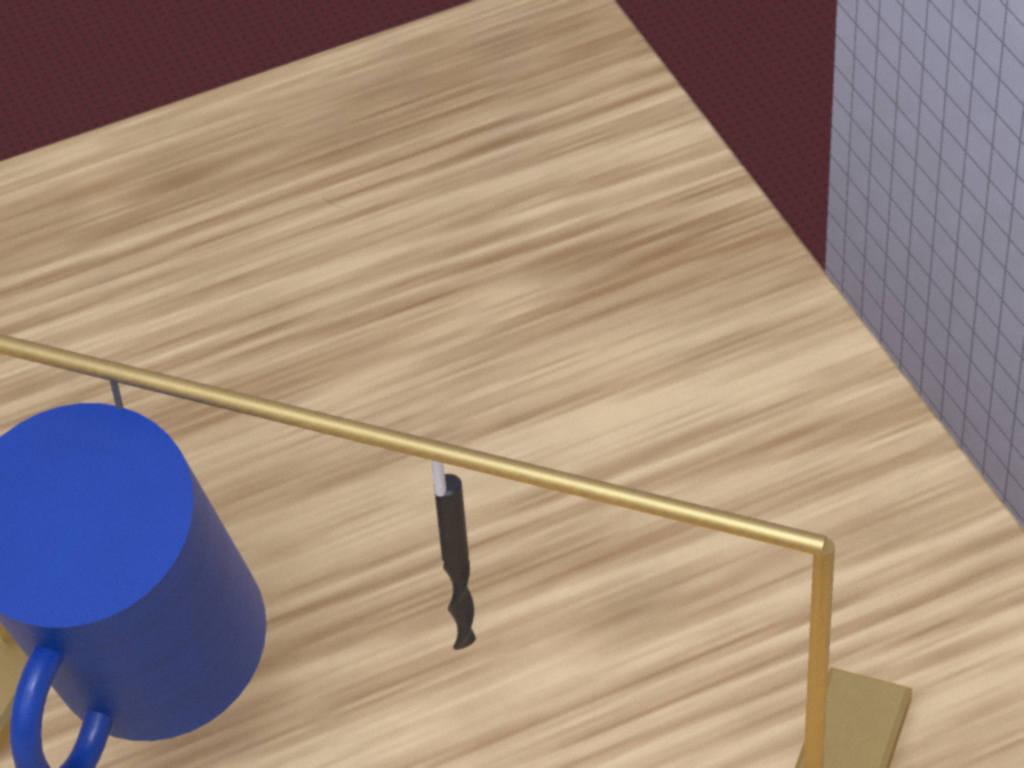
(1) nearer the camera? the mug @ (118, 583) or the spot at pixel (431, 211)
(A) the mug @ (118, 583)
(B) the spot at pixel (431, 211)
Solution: A
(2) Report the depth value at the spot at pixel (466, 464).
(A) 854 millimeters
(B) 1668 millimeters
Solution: A
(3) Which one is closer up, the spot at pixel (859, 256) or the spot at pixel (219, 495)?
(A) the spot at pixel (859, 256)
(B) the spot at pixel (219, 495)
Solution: B
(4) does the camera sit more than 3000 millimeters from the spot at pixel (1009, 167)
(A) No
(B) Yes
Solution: A
